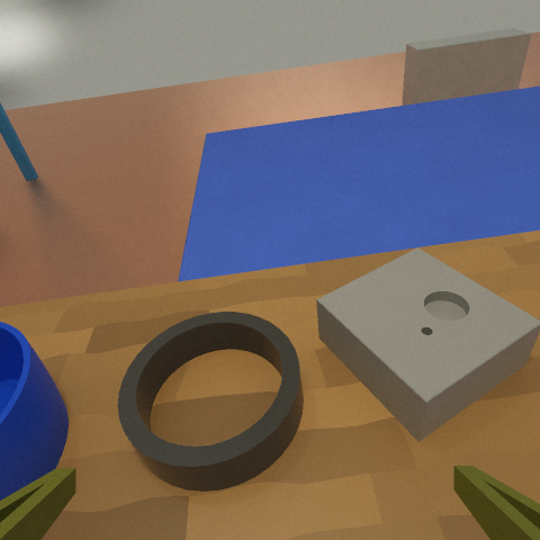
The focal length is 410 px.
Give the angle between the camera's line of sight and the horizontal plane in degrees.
38
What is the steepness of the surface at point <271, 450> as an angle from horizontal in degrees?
90
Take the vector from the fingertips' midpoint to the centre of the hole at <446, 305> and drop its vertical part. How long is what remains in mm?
142
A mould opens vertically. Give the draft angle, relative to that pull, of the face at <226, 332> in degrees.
0
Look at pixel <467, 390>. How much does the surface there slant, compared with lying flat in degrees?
90
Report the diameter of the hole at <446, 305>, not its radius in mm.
23
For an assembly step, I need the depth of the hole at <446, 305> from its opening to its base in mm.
7
